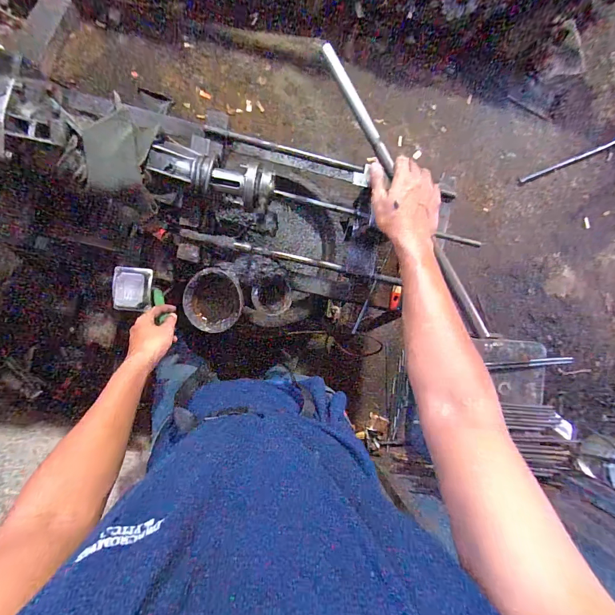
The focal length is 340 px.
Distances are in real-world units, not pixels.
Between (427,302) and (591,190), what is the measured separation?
1.636 metres

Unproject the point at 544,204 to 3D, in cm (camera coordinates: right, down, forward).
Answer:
(103.8, -44.9, 149.5)

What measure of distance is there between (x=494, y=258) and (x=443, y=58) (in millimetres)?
815

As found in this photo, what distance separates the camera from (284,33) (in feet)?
4.392

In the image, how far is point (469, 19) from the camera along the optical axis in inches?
49.84

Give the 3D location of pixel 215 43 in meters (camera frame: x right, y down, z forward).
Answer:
(-0.347, -0.999, 1.292)

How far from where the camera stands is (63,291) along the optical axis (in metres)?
1.112

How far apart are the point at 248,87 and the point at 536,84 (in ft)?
3.792

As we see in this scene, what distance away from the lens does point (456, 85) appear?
1.381m

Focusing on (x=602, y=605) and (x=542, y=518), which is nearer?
(x=602, y=605)

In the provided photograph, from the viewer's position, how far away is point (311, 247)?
4.082 feet

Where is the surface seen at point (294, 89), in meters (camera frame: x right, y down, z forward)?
(-0.052, -0.888, 1.389)

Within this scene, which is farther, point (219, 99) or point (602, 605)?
point (219, 99)

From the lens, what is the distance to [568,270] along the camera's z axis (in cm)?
144.6

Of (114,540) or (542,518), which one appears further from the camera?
(542,518)

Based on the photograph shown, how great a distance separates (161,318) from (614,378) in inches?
72.41

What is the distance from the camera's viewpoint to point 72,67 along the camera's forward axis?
120.5 centimetres

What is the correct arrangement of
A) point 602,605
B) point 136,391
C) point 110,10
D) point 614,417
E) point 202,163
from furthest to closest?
point 614,417
point 110,10
point 202,163
point 136,391
point 602,605

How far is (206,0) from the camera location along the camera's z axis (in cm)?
125.8

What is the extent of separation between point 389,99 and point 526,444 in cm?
139.2

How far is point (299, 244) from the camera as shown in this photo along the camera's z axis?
4.060 ft

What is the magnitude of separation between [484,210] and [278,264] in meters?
1.220

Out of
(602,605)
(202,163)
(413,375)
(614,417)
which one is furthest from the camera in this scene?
(614,417)
